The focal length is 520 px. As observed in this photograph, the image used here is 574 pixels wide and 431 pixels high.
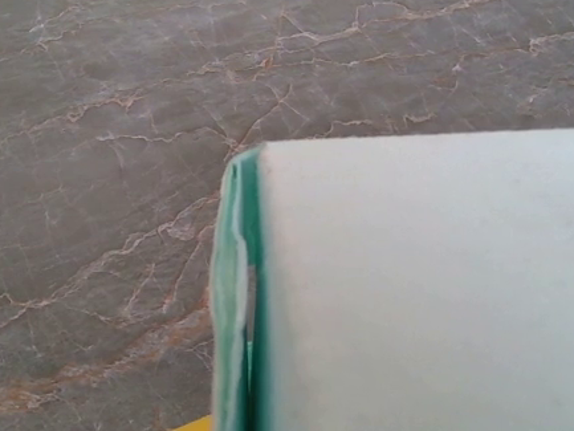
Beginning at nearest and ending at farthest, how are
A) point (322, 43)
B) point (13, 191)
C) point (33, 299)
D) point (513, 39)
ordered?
point (33, 299) < point (13, 191) < point (322, 43) < point (513, 39)

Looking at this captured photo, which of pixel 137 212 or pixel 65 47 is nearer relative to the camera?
pixel 137 212

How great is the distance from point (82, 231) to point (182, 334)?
56 mm

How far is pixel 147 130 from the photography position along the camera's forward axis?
0.727 feet

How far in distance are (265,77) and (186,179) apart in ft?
0.226

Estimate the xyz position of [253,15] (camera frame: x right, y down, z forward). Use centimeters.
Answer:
(-1.7, -10.1, 27.0)

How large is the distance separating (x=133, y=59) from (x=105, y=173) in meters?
0.066

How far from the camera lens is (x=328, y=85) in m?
0.250

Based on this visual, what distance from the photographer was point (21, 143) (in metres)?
0.209

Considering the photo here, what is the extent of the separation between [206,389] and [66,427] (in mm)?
45

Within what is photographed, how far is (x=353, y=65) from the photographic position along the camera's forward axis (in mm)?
260

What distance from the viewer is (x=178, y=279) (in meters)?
0.188

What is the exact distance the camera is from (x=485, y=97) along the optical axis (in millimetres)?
261

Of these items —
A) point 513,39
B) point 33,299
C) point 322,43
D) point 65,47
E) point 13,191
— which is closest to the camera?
point 33,299

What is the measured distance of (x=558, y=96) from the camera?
0.883 ft

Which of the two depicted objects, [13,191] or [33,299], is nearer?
[33,299]

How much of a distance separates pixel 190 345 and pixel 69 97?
12.5 cm

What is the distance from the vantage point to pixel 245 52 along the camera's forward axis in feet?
0.837

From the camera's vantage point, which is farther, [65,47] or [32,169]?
[65,47]

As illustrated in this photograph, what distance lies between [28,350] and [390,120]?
0.178 m

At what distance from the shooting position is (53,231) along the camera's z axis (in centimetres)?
19.0

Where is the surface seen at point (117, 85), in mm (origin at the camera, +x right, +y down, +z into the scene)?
(-76, -58, 233)

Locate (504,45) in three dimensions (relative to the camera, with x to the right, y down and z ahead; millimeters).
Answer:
(113, -88, 284)
